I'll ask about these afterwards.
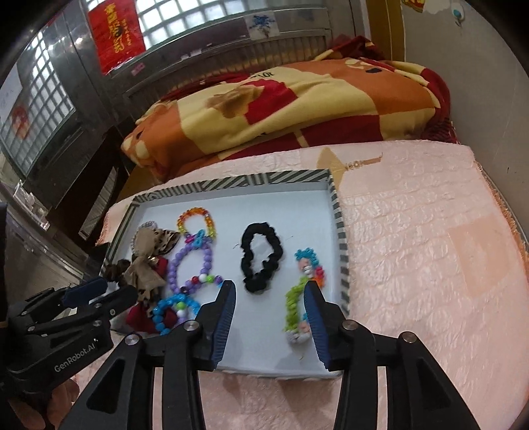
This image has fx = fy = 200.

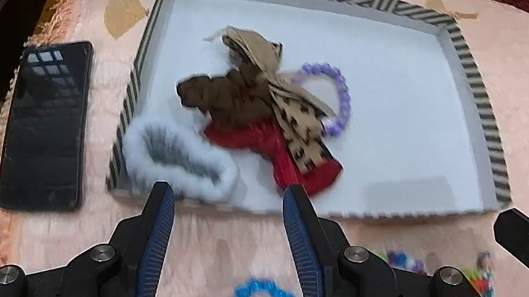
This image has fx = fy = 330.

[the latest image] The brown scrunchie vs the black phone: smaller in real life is the brown scrunchie.
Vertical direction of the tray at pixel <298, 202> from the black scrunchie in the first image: up
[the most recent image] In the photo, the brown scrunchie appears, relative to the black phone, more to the right.
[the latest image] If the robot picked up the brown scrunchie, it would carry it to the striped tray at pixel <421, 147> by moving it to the right in the frame.
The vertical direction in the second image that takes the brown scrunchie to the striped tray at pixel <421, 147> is down.
